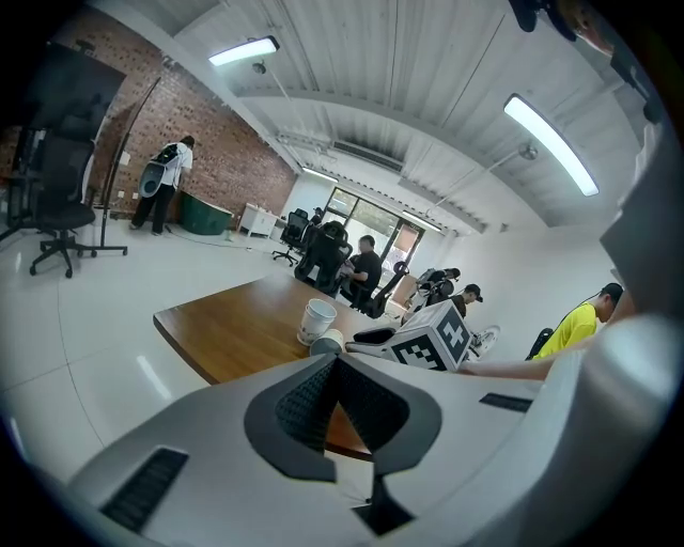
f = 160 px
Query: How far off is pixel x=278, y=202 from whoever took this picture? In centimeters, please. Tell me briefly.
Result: I'd say 510 cm.
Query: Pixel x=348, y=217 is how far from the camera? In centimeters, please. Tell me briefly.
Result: I'd say 470 cm.
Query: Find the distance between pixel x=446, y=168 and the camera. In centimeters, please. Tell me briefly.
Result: Roughly 227 cm.
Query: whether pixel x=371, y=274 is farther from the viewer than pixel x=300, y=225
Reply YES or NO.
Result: NO
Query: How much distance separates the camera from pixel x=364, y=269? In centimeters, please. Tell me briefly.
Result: The camera is 201 cm from pixel x=364, y=269.
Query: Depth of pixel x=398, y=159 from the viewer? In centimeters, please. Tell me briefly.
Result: Somewhere near 283 cm.
